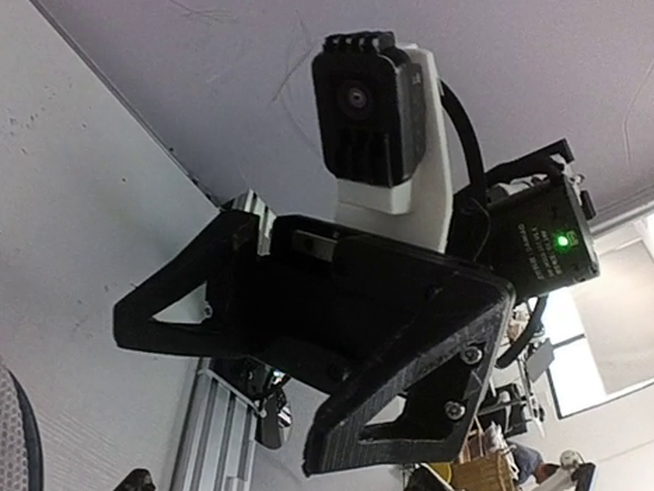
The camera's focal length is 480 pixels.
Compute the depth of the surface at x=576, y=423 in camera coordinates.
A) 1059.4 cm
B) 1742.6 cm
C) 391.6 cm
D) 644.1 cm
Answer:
C) 391.6 cm
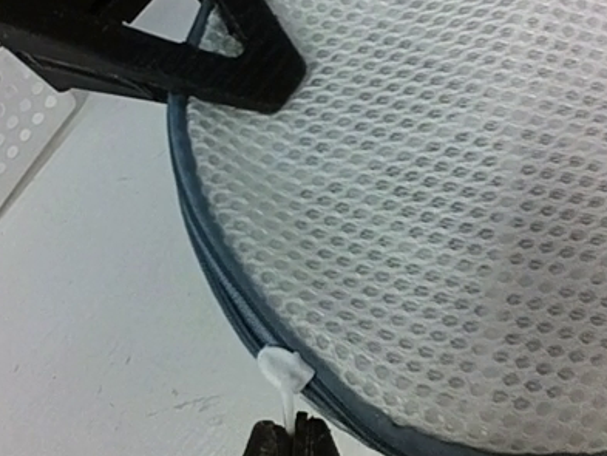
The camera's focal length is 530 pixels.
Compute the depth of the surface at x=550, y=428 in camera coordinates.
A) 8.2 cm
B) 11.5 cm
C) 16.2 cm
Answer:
A) 8.2 cm
